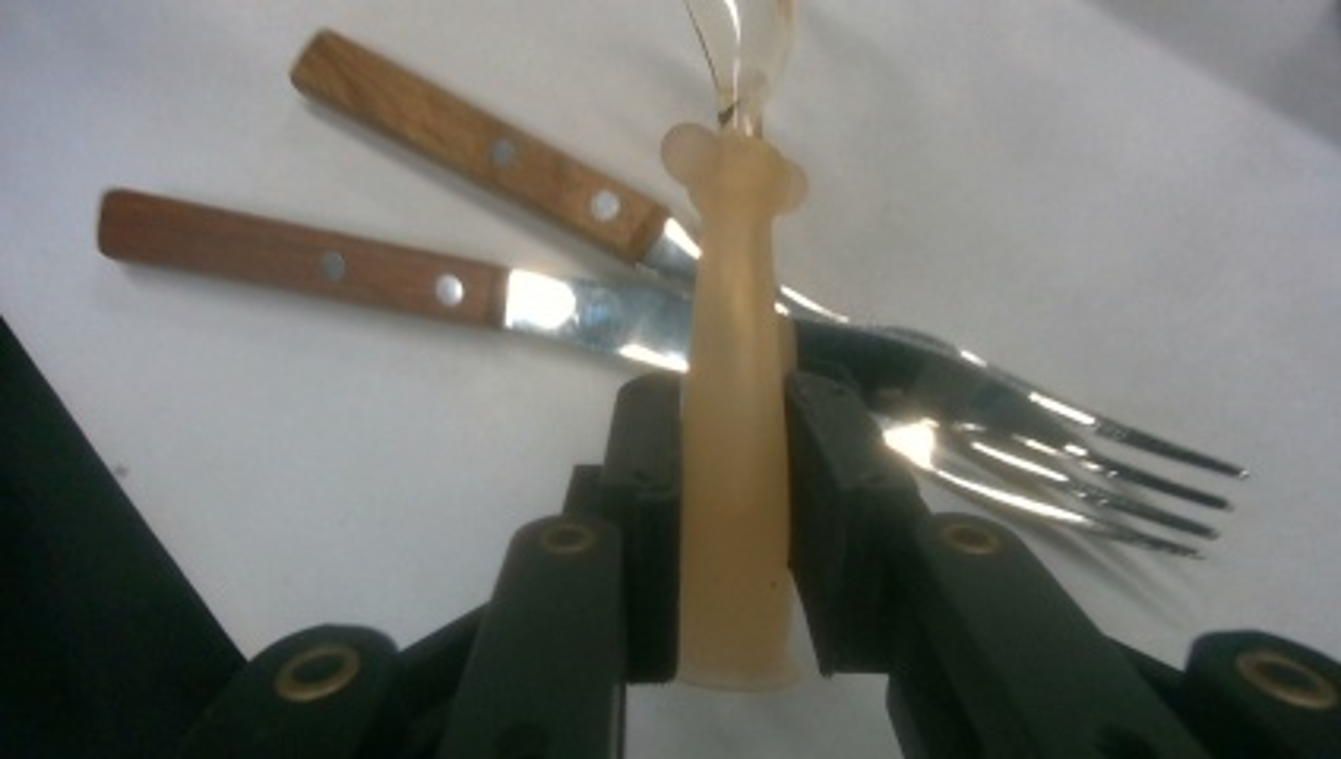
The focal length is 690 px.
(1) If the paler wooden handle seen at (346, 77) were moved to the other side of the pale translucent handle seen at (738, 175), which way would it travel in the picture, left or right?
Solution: right
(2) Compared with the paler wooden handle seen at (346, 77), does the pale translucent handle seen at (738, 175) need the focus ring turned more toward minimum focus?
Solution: yes
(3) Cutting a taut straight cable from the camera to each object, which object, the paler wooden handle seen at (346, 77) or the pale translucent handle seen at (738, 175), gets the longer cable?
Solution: the paler wooden handle
